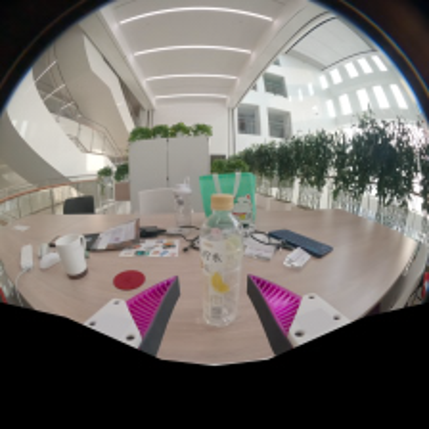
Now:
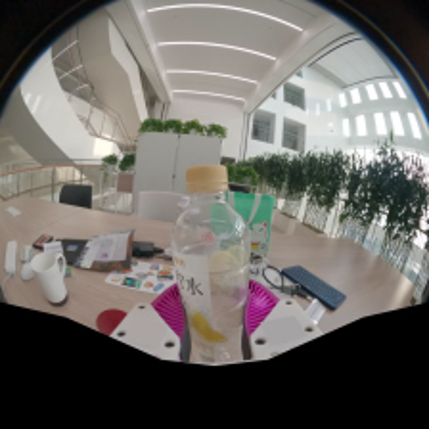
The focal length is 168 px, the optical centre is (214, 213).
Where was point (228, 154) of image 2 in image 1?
[217, 151]
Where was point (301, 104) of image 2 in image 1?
[283, 92]
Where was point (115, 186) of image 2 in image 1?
[113, 197]
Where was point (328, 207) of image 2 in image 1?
[319, 187]
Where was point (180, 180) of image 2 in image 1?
[175, 182]
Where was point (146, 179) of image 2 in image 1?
[142, 185]
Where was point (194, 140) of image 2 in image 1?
[182, 142]
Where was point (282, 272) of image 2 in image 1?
[269, 234]
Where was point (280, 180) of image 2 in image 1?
[271, 169]
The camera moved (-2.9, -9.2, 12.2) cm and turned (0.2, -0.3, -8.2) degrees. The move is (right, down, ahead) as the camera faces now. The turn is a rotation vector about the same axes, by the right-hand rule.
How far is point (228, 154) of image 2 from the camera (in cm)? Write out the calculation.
In image 1: (217, 151)
Lens distortion: small
Without the rotation = (217, 151) rotated by (-0.2, 0.3, 8.2) degrees = (227, 153)
Shift in x = 227 − 228 = -1 px, too small to triangulate
Depth by eye ≈ 699.4 cm
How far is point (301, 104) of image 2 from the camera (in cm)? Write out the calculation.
In image 1: (283, 92)
Lens distortion: too large to triangulate
Depth by eye ≈ 468.7 cm
